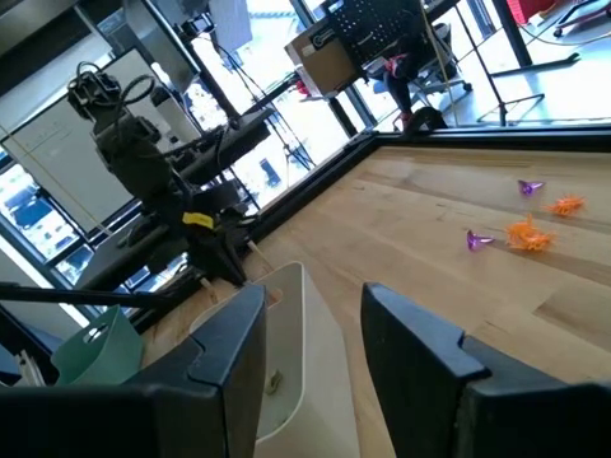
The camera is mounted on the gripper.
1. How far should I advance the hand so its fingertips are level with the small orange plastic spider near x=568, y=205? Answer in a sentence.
The small orange plastic spider near x=568, y=205 is 24.0 centimetres ahead.
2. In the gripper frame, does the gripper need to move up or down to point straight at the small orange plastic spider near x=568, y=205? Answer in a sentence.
To aim directly at the small orange plastic spider near x=568, y=205, the end effector must shift, in its own frame, down.
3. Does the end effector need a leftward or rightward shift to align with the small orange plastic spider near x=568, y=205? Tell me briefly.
Going by the photo, right.
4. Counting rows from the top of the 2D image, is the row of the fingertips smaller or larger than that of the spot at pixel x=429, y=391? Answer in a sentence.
The row number is smaller for the fingertips.
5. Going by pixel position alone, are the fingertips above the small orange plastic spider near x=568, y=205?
No.
